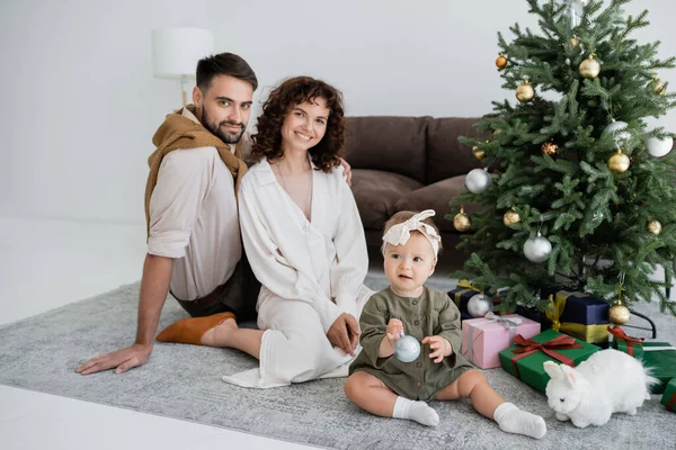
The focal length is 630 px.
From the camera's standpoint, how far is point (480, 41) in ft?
15.2

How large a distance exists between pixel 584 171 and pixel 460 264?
68.9 inches

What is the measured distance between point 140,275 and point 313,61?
7.93ft

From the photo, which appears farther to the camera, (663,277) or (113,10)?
(113,10)

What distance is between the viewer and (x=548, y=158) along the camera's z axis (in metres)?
2.26

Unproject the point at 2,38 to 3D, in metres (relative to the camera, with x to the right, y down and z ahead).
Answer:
(-3.31, -1.84, 6.20)

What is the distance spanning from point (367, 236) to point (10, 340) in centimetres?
203

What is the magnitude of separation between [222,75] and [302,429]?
1394mm

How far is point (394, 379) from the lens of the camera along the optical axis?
184cm

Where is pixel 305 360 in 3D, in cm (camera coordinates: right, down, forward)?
(-11, 45, 209)

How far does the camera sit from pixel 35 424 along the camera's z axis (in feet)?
6.02

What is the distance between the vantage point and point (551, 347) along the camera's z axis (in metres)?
2.13

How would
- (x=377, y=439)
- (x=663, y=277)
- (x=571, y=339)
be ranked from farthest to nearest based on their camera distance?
(x=663, y=277) → (x=571, y=339) → (x=377, y=439)

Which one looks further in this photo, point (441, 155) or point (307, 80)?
point (441, 155)

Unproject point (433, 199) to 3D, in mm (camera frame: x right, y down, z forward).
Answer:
(548, -146, 3613)

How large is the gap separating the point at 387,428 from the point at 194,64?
152 inches

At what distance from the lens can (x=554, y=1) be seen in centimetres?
246

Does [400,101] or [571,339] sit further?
[400,101]

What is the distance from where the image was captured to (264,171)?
2.44 metres

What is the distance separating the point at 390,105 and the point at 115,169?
272 cm

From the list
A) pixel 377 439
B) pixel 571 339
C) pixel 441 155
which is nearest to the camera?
pixel 377 439

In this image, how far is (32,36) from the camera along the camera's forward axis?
19.9 ft

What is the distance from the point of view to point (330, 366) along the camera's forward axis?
2156 mm
